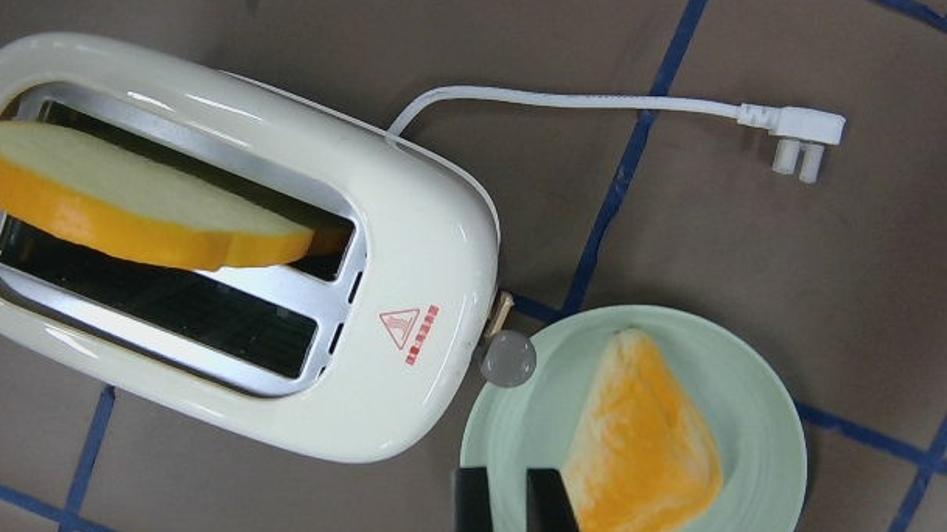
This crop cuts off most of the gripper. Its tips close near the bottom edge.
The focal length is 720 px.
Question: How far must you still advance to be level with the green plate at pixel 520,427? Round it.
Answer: 27cm

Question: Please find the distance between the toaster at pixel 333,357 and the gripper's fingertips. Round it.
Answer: 13cm

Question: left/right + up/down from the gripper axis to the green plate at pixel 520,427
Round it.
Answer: 3cm to the right; 8cm down

